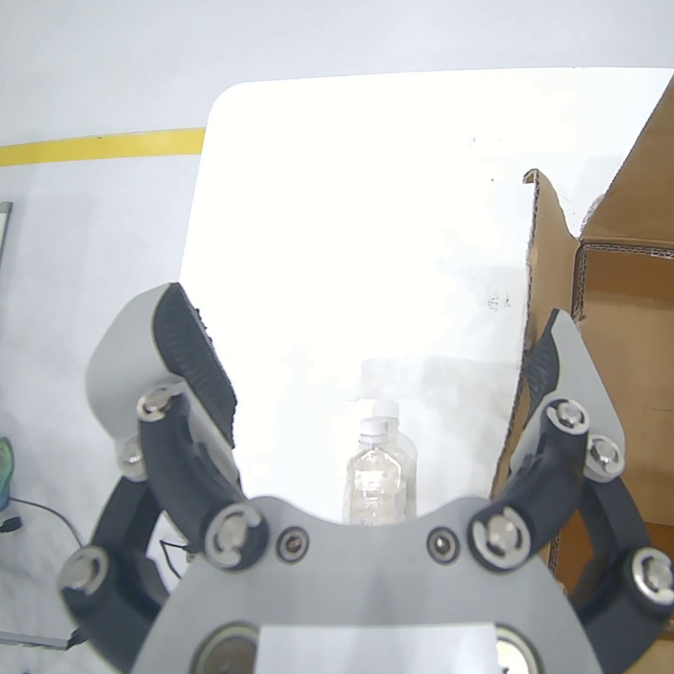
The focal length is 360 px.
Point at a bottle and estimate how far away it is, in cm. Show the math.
Pixel: (373, 472)
Edge pixels: (346, 471), (401, 471)
Span in pixels = 401 - 346 = 55 px
Actual span ≈ 5.7 cm
Distance from the camera = focal length × actual span / span in pixels = 360 × 5.7 / 55 = 37.3 cm
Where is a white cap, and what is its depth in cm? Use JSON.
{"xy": [386, 409], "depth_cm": 39.4}
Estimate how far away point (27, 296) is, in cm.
130.1
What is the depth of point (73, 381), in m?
1.211
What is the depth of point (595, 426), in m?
0.084
